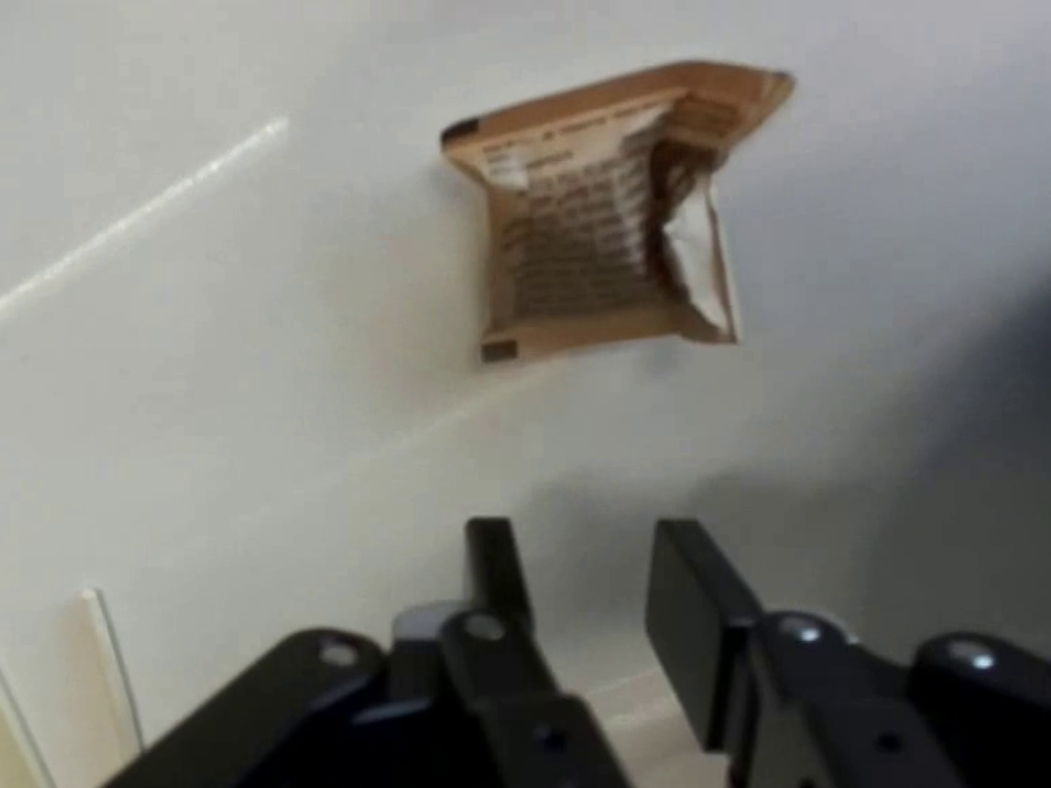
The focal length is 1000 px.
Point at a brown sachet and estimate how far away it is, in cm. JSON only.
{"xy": [589, 225], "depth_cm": 18.1}
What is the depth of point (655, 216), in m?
0.179
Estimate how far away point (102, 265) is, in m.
0.190
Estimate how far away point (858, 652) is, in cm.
12.5
